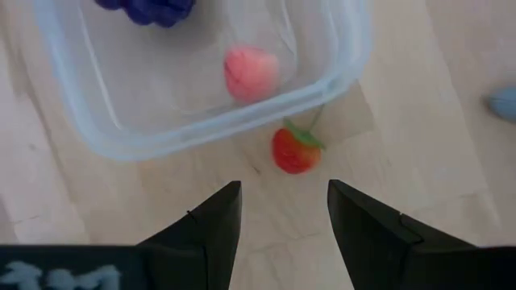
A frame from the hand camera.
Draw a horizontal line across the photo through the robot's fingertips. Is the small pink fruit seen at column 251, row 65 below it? no
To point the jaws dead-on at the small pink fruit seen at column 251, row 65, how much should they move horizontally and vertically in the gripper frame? left: 1.4 centimeters, up: 4.8 centimeters
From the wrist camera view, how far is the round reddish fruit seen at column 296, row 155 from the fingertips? 2.9 centimeters
